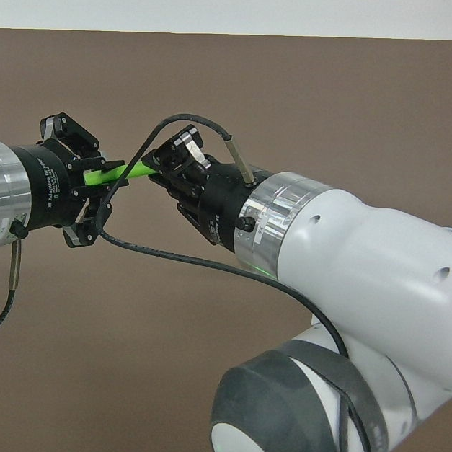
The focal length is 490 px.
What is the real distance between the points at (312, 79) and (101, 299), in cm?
56.3
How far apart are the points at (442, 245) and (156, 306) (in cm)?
62.0
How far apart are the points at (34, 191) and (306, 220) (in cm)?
21.7
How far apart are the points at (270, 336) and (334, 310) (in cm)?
55.9
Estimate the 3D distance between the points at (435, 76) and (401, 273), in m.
0.807
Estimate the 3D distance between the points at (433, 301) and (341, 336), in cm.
8.3
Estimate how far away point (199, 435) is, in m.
0.828
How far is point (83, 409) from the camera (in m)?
0.829
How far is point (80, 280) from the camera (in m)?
0.863
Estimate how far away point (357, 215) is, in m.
0.319
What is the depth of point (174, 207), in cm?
88.8
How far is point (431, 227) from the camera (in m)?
0.298
